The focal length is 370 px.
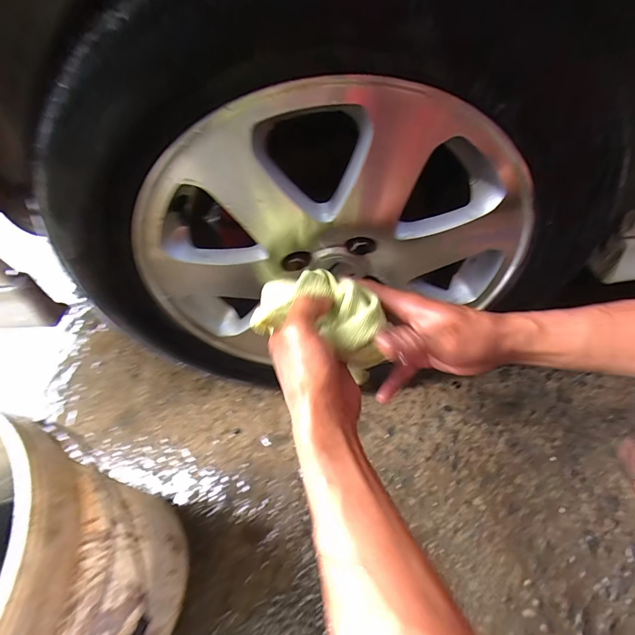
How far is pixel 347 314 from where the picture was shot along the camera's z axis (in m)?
0.320

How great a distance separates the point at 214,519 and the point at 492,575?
39.1 cm

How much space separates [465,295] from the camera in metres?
0.461

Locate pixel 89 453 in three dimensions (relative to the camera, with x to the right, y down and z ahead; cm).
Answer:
(-39.4, 23.7, 64.5)

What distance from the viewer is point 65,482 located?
1.045 ft

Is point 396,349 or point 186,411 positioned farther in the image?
point 186,411

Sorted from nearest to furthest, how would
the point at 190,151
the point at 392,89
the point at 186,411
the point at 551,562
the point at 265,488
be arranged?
the point at 392,89
the point at 190,151
the point at 551,562
the point at 265,488
the point at 186,411

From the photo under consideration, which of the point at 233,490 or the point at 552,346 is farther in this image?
the point at 233,490

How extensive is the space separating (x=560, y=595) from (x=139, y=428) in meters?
0.674

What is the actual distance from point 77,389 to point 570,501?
0.862m

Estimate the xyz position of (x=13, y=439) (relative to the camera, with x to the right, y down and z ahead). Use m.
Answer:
(-0.252, 0.102, 0.310)

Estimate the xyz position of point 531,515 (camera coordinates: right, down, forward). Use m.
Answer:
(0.292, 0.270, 0.495)

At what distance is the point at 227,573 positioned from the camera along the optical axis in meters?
0.513

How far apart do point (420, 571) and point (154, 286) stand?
0.358 m

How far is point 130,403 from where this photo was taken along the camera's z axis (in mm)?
701

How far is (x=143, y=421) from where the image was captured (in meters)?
0.676

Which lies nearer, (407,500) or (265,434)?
(407,500)

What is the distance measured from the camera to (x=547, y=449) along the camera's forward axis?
537 mm

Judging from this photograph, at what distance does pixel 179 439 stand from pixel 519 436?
0.557m

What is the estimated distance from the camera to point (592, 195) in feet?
1.072

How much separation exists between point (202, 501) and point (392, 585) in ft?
1.490

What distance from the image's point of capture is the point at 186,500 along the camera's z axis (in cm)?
57.9

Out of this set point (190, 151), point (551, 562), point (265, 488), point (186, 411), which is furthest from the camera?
point (186, 411)
